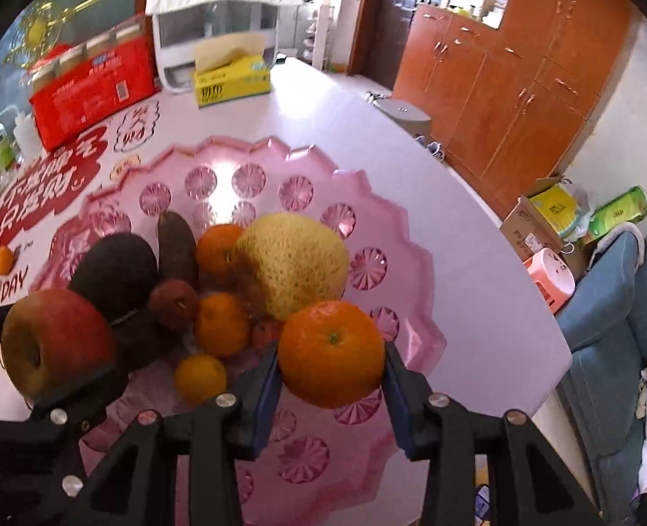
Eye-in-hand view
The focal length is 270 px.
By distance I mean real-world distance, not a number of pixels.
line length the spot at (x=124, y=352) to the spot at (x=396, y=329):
0.165 m
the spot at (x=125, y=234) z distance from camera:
0.149 m
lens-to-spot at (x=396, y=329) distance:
0.142 m
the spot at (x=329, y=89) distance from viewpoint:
0.452 m
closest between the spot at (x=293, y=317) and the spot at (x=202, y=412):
The spot at (x=202, y=412)
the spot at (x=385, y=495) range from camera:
0.129 m
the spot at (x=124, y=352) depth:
0.129 m
